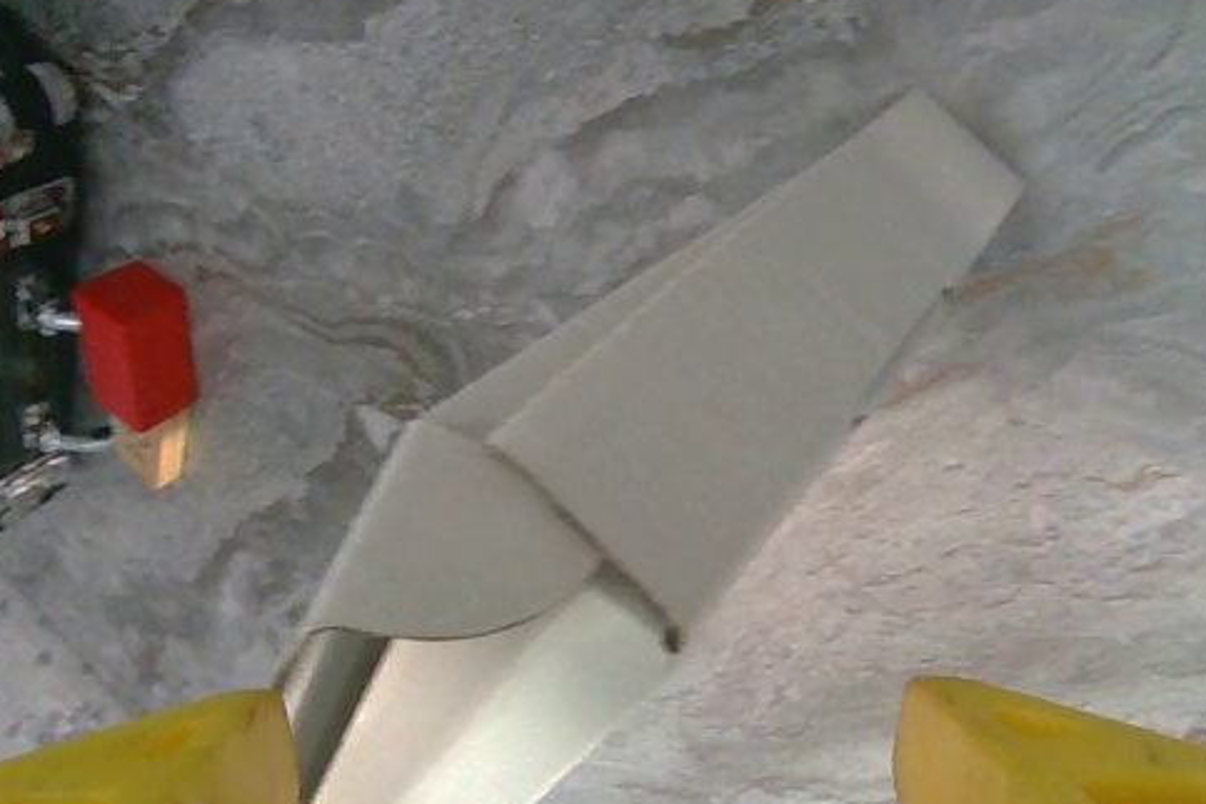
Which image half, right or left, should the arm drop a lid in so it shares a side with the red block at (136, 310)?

Left

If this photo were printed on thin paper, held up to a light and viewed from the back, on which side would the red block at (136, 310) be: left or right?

Right

